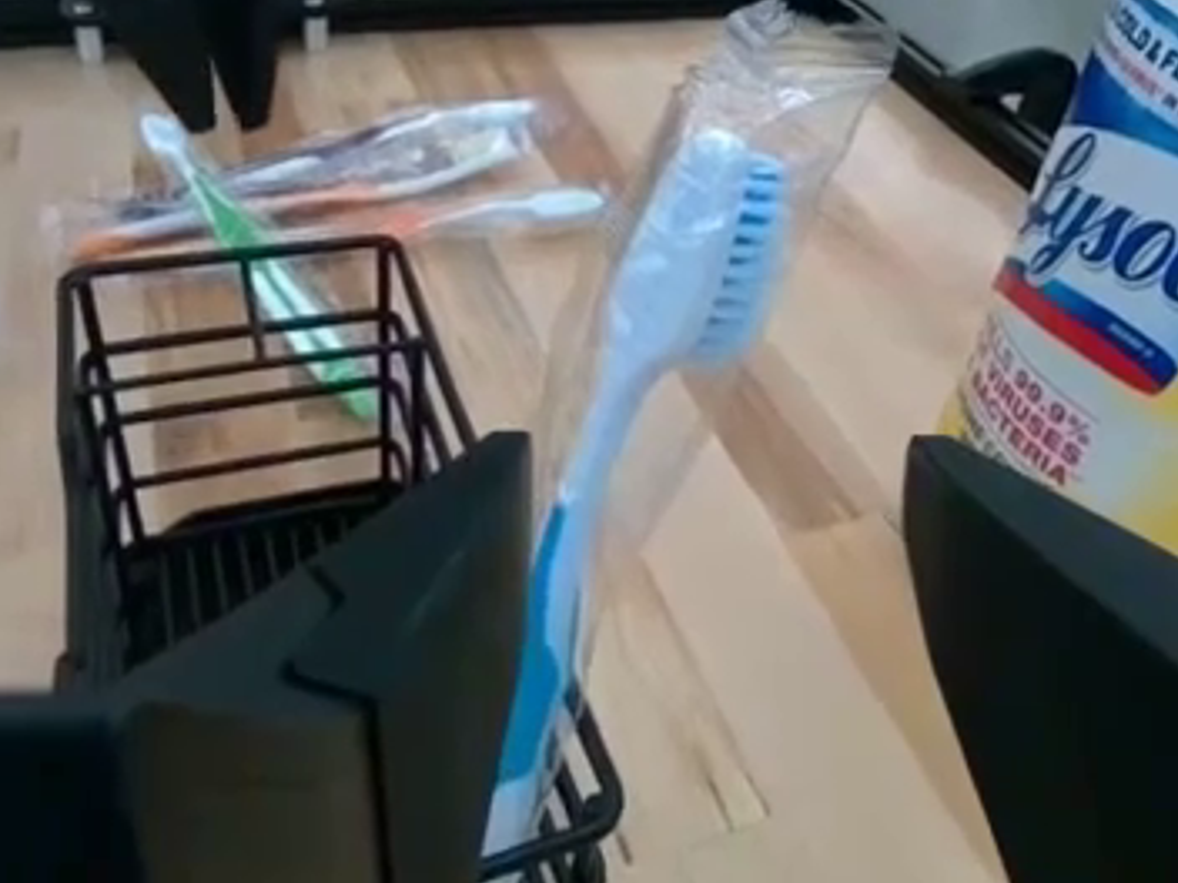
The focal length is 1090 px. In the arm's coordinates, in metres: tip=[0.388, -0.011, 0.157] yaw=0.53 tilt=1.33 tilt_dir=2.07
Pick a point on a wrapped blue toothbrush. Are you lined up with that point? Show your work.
Wrapped blue toothbrush: at (667, 306)
Spot straight below the gripper: below the picture
Error right in the picture ~ -0.004 m
Error up in the picture ~ 0.031 m
Picture right, in the arm's axes = (cos(yaw), sin(yaw)) = (cos(0.53), sin(0.53)) = (0.863, 0.506)
Picture up, in the arm's axes = (-sin(yaw), cos(yaw)) = (-0.506, 0.863)
Move = error right * picture right + error up * picture up = -0.004 * (0.863, 0.506) + 0.031 * (-0.506, 0.863) = (-0.019, 0.025) m
Target = tip + move = (0.388, -0.011) + (-0.019, 0.025) = (0.369, 0.014) m
Distance to move = sqrt((-0.019)**2 + 0.025**2) = 0.031 m
Lined up (within 0.02 m)? 0.031 >= 0.02, so no
